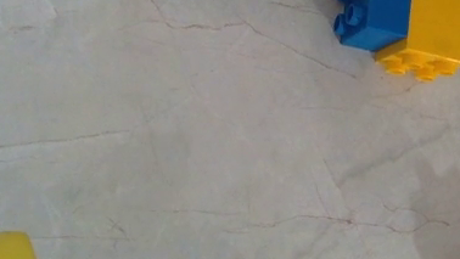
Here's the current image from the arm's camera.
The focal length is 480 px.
Question: Want the blue brick at column 372, row 20 closer to the image centre? Push it from which side, left or right?
Answer: right

Question: If the photo were flipped horizontally, which side would the blue brick at column 372, row 20 be on, left or right?
Answer: left

Question: If the photo were flipped horizontally, which side would the yellow brick at column 436, row 49 be on, right or left?
Answer: left

